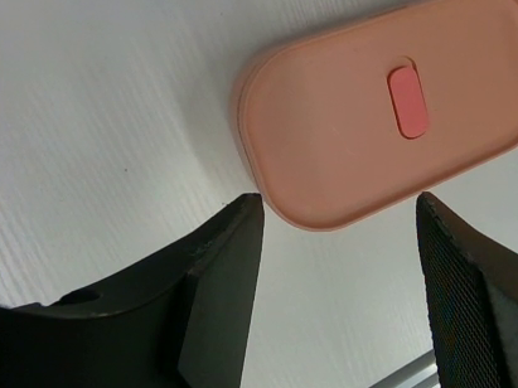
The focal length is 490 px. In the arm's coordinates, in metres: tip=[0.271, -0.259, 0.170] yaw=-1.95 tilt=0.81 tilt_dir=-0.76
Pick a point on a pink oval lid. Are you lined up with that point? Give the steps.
Pink oval lid: at (367, 112)
Spot straight below the gripper: (260, 154)
Gap right in the image ≈ 0.059 m
Gap up in the image ≈ 0.019 m
Image right, in the arm's axes = (cos(yaw), sin(yaw)) = (cos(-1.95), sin(-1.95)) = (-0.370, -0.929)
Image up, in the arm's axes = (-sin(yaw), cos(yaw)) = (0.929, -0.370)
Move = gap right × image right + gap up × image up = 0.059 × (-0.370, -0.929) + 0.019 × (0.929, -0.370) = (-0.004, -0.062) m
Target = tip + move = (0.271, -0.259) + (-0.004, -0.062) = (0.267, -0.321) m
Length of the move = √((-0.004)² + (-0.062)²) = 0.062 m
Lined up (within 0.02 m)? 0.062 ≥ 0.02, so no
